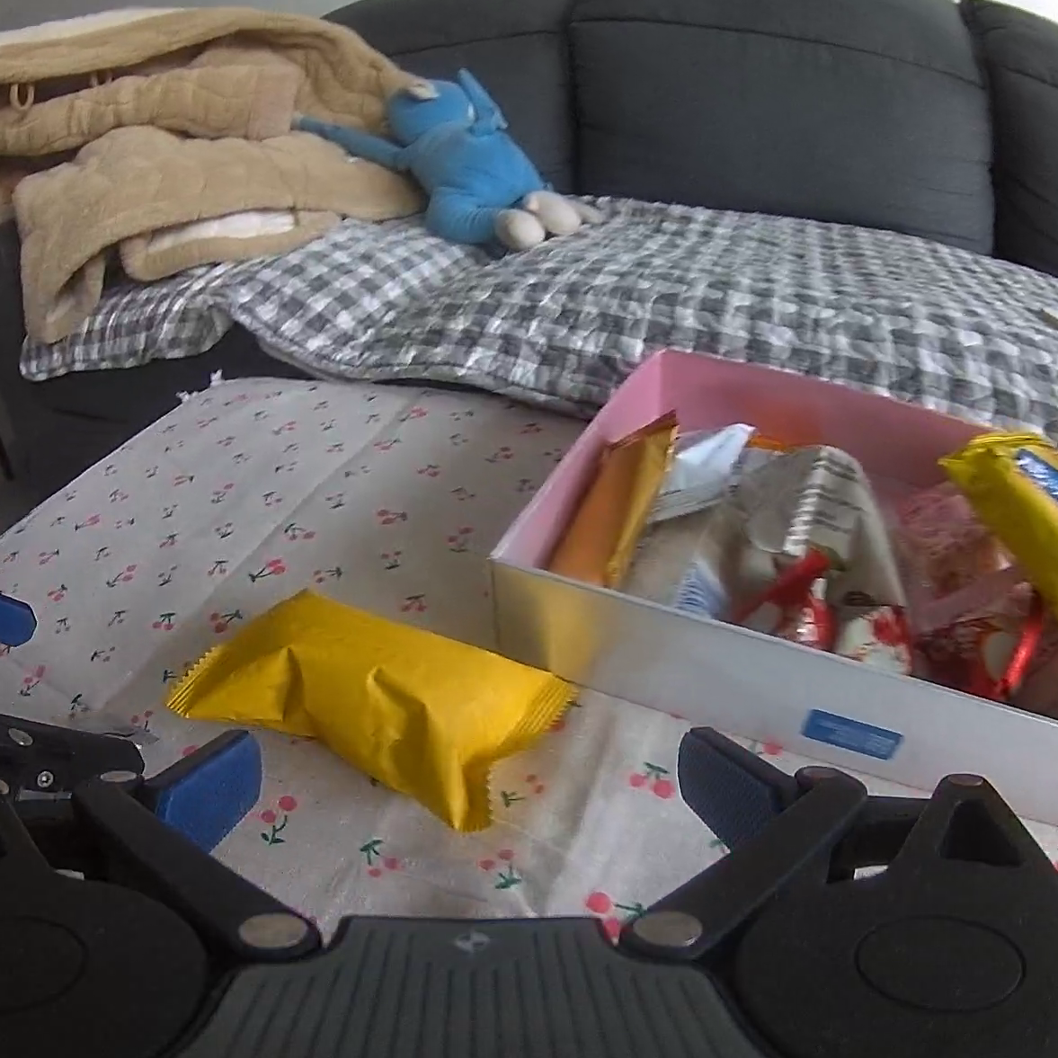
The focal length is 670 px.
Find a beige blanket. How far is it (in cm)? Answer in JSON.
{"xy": [137, 137], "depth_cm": 61.0}
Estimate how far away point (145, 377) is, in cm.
60.4
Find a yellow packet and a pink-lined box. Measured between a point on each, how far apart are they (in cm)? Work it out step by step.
Yellow packet: pixel (422, 708), depth ≈ 18.4 cm
Pink-lined box: pixel (831, 708), depth ≈ 17.4 cm
Gap across the image ≈ 12.0 cm
Depth gap = 18.4 − 17.4 = 1.0 cm
Total distance = √(gap across the image² + depth gap²) = √(12.0² + 1.0²) = 12.0 cm
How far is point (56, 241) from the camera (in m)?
0.548
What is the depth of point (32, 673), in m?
0.261
